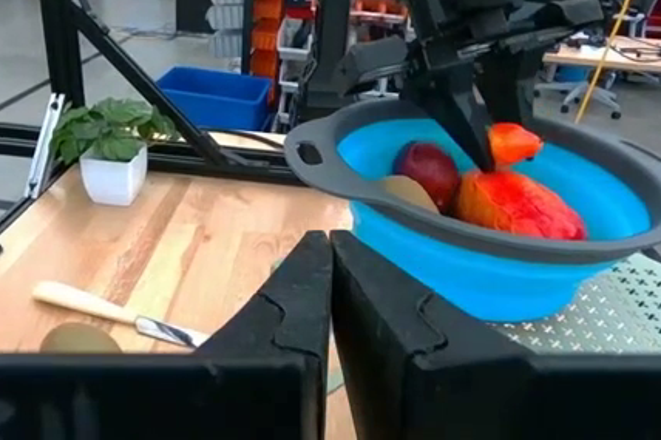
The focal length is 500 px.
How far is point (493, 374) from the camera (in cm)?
4.0
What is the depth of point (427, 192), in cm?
34.0
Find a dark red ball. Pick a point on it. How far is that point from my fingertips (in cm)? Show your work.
Where the fingertips would meet: at (325, 250), depth ≈ 10.9 cm
Dark red ball: at (430, 170), depth ≈ 35.2 cm
Ahead = object depth - fingertip depth = 35.2 - 10.9 = 24.3 cm
Right of the fingertips ≈ 9.7 cm
Down from the fingertips ≈ -1.5 cm
Straight-line distance = √(ahead² + right² + down²) = √(24.3² + 9.7² + (-1.5)²) = 26.2 cm
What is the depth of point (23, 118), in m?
2.772
